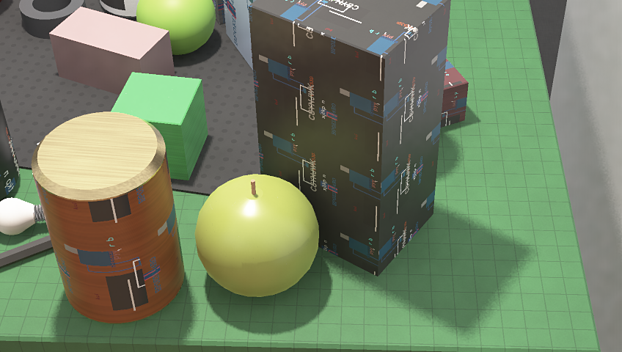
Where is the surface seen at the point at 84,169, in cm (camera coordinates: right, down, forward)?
(-12.3, -0.4, 55.2)

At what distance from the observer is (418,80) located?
57.0 centimetres

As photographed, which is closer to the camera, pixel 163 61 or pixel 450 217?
pixel 450 217

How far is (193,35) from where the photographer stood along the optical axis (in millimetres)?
786

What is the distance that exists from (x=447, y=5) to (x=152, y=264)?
222mm

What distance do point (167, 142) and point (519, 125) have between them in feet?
0.84

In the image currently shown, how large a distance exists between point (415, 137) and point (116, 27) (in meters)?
0.29

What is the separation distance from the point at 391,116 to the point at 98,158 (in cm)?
16.2

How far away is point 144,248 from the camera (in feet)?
1.89

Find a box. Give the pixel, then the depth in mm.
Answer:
(353, 114), 564 mm

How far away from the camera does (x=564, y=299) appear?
620mm

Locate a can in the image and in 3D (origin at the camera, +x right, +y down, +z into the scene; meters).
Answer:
(111, 215), at (-0.108, 0.022, 0.549)

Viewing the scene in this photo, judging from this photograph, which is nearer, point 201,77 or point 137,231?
point 137,231

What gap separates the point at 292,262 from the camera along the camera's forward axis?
0.59m

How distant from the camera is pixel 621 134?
1.29 meters

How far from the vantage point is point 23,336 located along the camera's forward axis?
23.93 inches

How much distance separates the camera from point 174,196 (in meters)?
0.70

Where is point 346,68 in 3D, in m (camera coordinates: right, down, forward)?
(0.019, -0.058, 0.546)

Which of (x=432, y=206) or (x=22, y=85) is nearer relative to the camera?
(x=432, y=206)
